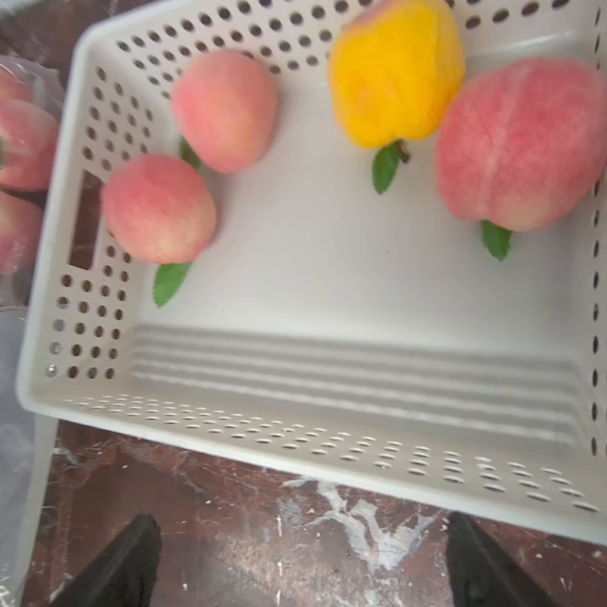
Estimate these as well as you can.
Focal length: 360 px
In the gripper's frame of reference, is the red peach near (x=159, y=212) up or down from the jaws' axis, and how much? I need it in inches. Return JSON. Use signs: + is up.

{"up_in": 1.7}

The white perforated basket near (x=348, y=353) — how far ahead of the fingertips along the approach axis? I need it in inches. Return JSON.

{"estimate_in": 5.7}

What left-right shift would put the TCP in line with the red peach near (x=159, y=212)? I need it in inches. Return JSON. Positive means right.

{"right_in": -3.7}

